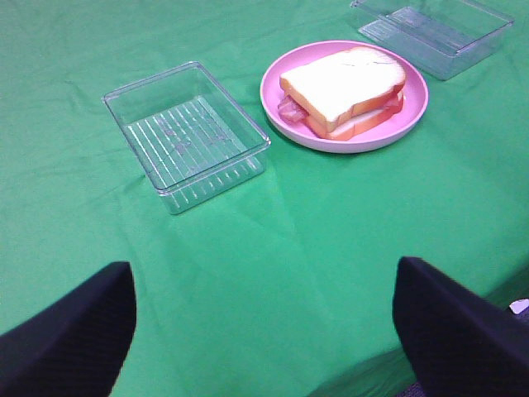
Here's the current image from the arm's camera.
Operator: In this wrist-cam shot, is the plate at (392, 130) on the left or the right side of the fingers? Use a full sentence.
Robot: For alignment with the plate at (392, 130), the direction of travel is right.
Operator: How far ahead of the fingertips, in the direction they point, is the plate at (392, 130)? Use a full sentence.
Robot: Along where the gripper points, the separation between its tips and the plate at (392, 130) is 0.389 m.
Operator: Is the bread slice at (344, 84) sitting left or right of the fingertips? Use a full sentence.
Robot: In the photo, the bread slice at (344, 84) is found to the right of the gripper.
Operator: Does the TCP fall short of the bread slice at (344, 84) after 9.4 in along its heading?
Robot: Yes
